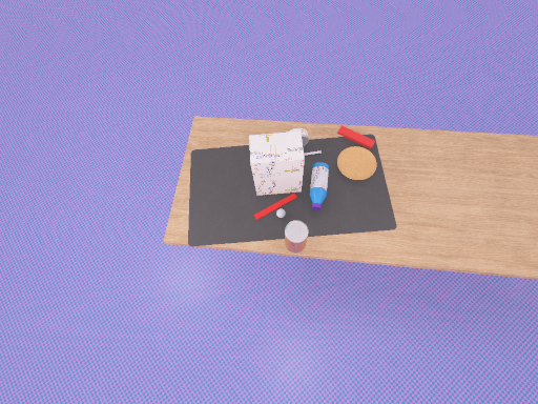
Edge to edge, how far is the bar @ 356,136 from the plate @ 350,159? 14 millimetres
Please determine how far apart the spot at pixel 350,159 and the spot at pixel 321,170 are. 142 millimetres
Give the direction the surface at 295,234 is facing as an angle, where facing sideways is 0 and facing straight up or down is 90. 89 deg
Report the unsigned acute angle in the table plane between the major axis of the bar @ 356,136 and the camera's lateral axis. 33 deg
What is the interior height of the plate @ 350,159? 8 millimetres
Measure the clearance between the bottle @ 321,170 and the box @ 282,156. 28 millimetres
